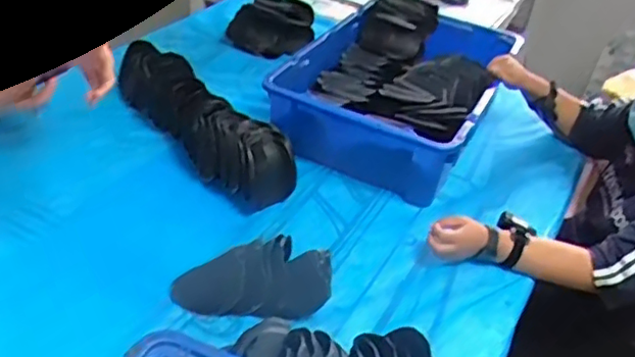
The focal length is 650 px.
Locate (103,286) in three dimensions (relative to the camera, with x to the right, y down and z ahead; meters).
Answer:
(-0.381, 0.192, 1.160)

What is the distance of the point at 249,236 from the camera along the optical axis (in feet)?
4.252

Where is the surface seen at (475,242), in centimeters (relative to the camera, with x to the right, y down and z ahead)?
(29.9, 12.1, 123.4)

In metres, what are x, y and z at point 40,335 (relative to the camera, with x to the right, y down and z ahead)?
(-0.446, 0.252, 1.050)

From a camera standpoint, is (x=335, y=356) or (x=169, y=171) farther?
(x=169, y=171)

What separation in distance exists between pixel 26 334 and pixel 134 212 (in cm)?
33.1

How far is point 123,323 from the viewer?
1095 mm

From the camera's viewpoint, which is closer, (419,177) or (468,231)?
(468,231)

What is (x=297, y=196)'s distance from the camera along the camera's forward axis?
136.0cm

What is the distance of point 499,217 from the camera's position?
1.355 metres

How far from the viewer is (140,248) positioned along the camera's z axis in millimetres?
1248

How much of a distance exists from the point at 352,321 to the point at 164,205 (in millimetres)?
463

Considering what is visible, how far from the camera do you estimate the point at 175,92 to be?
1531 mm

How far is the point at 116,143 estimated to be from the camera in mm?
1377

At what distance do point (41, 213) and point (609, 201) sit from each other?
1.285 metres

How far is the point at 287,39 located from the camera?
207.6 centimetres

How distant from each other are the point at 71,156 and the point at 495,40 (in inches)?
54.49

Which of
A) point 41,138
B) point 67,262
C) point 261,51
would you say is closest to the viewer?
point 67,262

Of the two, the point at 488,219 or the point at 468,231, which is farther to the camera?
the point at 488,219

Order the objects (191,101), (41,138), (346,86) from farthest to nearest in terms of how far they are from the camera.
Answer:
(346,86), (191,101), (41,138)

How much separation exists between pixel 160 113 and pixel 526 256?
2.895ft

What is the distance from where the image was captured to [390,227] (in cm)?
133.7

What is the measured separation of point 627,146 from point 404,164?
0.581 meters
